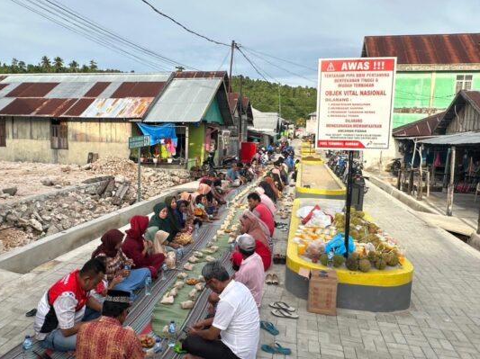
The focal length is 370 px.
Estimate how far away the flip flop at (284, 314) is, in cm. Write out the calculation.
Endpoints: (270, 312), (298, 315)
Physical size ≈ 38.5 cm
Size in pixels = √((298 − 270)² + (315 − 312)²) = 28 px
Distance = focal length × physical size ÷ size in pixels = 370 × 38.5 ÷ 28 = 508.8 cm
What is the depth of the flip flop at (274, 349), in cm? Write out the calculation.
Endpoints: (260, 346), (291, 350)
Physical size ≈ 34.7 cm
Size in pixels = √((291 − 260)² + (350 − 346)²) = 31 px
Distance = focal length × physical size ÷ size in pixels = 370 × 34.7 ÷ 31 = 414.2 cm
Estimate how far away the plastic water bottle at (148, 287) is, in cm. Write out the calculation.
Endpoints: (148, 276), (146, 295)
Physical size ≈ 28.9 cm
Size in pixels = √((148 − 146)² + (295 − 276)²) = 19 px
Distance = focal length × physical size ÷ size in pixels = 370 × 28.9 ÷ 19 = 562.8 cm
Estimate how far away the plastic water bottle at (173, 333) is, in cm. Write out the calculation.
Endpoints: (172, 320), (172, 347)
Physical size ≈ 30.9 cm
Size in pixels = 347 − 320 = 27 px
Distance = focal length × physical size ÷ size in pixels = 370 × 30.9 ÷ 27 = 423.4 cm
